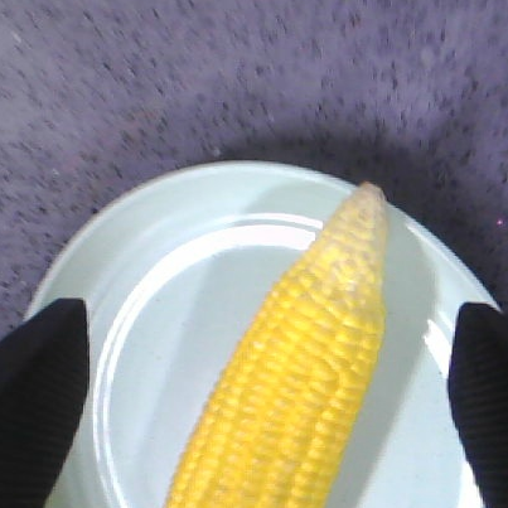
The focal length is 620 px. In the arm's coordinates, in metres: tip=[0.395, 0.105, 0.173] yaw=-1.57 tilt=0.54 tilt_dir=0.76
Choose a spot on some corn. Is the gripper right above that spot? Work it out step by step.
Corn: at (265, 450)
Going straight down, the gripper lands at: (354, 302)
Offset right in the picture ≈ -0.023 m
Offset up in the picture ≈ -0.042 m
Picture right, in the arm's axes = (cos(yaw), sin(yaw)) = (cos(-1.57), sin(-1.57)) = (0.001, -1.000)
Picture up, in the arm's axes = (-sin(yaw), cos(yaw)) = (1.000, 0.001)
Move = offset right · picture right + offset up · picture up = -0.023 · (0.001, -1.000) + (-0.042) · (1.000, 0.001) = (-0.042, 0.023) m
New position = tip + move = (0.395, 0.105) + (-0.042, 0.023) = (0.353, 0.128) m
Length of the move = √((-0.042)² + 0.023²) = 0.048 m
Lined up (within 0.02 m)? 0.048 ≥ 0.02, so no
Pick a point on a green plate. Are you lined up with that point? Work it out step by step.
Green plate: at (175, 266)
Going straight down, the gripper lands at: (354, 302)
Offset right in the picture ≈ -0.078 m
Offset up in the picture ≈ 0.003 m
Picture right, in the arm's axes = (cos(yaw), sin(yaw)) = (cos(-1.57), sin(-1.57)) = (0.001, -1.000)
Picture up, in the arm's axes = (-sin(yaw), cos(yaw)) = (1.000, 0.001)
Move = offset right · picture right + offset up · picture up = -0.078 · (0.001, -1.000) + 0.003 · (1.000, 0.001) = (0.003, 0.078) m
New position = tip + move = (0.395, 0.105) + (0.003, 0.078) = (0.398, 0.183) m
Length of the move = √(0.003² + 0.078²) = 0.078 m
Lined up (within 0.02 m)? 0.078 ≥ 0.02, so no
